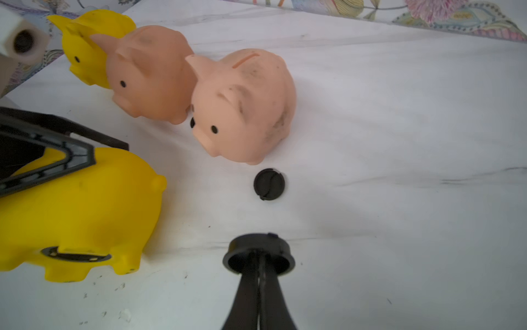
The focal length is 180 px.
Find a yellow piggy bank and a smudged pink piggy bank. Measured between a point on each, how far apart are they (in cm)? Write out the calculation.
Yellow piggy bank: at (101, 21), depth: about 26.9 cm
Smudged pink piggy bank: at (244, 96), depth: about 14.8 cm
Gap in the image plane: about 25.9 cm
Depth gap = 26.9 - 14.8 = 12.1 cm
Distance = sqrt(gap in the image plane^2 + depth gap^2) = sqrt(25.9^2 + 12.1^2) = 28.6 cm
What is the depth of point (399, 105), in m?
0.246
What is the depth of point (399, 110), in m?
0.242
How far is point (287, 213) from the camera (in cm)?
19.8
